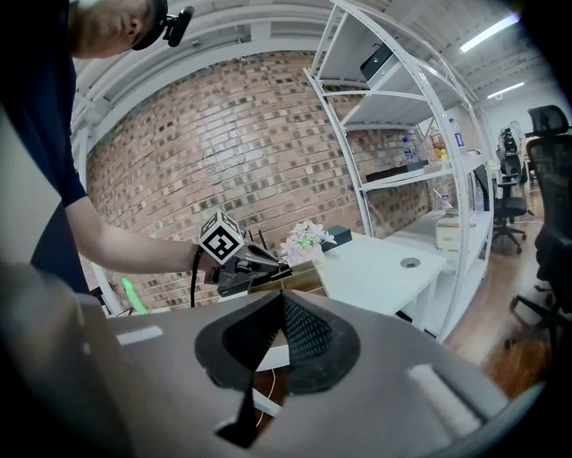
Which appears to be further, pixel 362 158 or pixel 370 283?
pixel 362 158

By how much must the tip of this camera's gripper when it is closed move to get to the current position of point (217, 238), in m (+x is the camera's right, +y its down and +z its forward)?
(-0.115, -0.031, 0.122)

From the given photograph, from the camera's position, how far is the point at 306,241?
19.15 inches

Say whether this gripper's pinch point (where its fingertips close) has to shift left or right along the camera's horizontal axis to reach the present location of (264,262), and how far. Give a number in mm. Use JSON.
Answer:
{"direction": "left", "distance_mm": 39}

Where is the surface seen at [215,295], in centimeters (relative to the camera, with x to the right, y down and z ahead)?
(-45.5, 45.5, 77.3)

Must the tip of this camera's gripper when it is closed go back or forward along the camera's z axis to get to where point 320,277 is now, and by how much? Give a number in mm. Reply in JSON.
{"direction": "forward", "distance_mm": 201}

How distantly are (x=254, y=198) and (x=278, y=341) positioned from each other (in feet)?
2.201

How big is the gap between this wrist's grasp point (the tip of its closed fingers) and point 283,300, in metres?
0.011

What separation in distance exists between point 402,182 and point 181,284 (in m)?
1.352

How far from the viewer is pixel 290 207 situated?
2.550 ft

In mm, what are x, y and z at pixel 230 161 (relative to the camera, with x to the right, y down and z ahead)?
(-320, -376, 711)

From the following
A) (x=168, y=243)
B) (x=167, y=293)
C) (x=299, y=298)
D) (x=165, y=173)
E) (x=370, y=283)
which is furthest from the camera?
(x=167, y=293)

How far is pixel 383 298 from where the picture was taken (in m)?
0.273

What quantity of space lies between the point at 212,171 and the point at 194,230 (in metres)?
0.367

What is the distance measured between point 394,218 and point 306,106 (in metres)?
1.017

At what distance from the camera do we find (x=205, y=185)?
2.325 ft

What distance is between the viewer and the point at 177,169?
2.208 ft

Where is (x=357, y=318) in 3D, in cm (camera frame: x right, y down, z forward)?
(4.0, 5.1, 6.1)

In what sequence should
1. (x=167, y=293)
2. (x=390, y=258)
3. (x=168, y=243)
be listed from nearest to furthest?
(x=168, y=243) → (x=390, y=258) → (x=167, y=293)

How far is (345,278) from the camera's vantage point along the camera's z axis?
415 mm

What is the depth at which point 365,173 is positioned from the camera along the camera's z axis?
80.6 cm

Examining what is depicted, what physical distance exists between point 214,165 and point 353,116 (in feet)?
2.814

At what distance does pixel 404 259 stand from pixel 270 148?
83.5 cm

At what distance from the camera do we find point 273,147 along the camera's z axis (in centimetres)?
72.9

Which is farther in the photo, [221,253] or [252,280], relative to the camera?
[252,280]

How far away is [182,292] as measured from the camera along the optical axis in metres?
0.749

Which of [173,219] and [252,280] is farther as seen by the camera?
[173,219]
